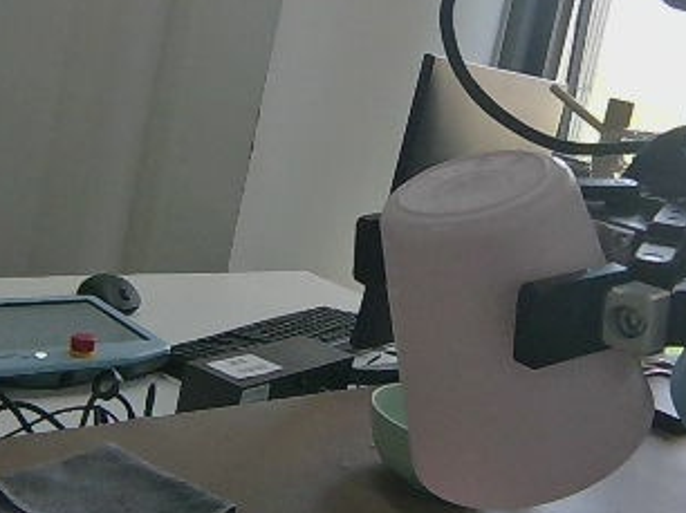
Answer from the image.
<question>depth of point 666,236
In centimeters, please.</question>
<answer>Around 30.2 cm</answer>
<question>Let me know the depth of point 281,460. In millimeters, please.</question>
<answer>Around 860 mm</answer>
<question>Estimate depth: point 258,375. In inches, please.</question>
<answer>Around 45.8 in</answer>
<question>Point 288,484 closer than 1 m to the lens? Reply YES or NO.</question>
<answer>YES</answer>
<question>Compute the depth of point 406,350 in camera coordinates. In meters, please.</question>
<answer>Around 0.291 m</answer>
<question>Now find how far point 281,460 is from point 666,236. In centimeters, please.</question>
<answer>Around 60.1 cm</answer>
